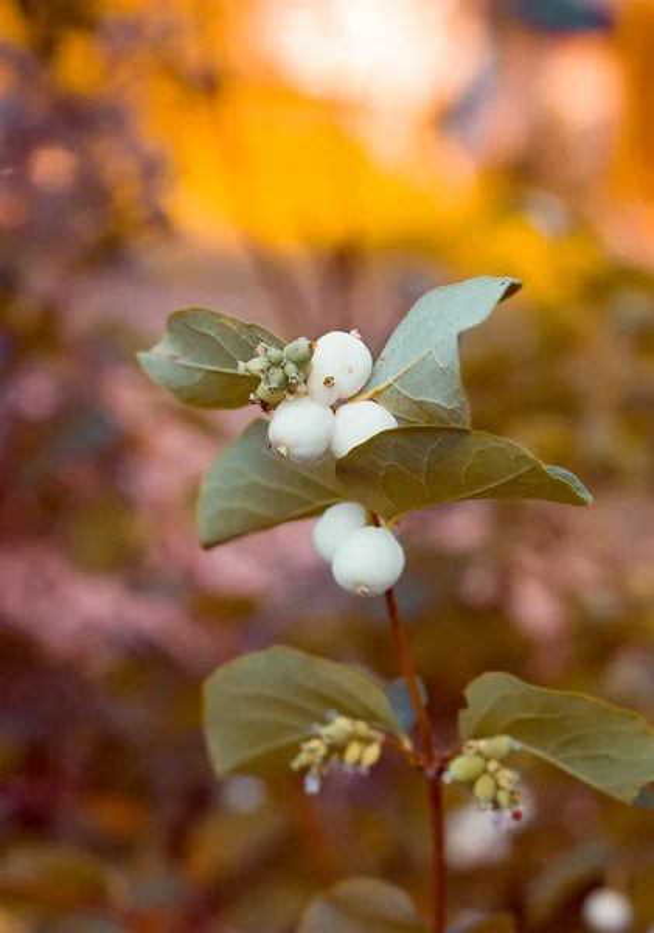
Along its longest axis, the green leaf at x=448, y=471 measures 4.1 cm.
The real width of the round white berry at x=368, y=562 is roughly 1.2 cm.
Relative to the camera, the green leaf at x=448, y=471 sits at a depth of 26.0 cm.
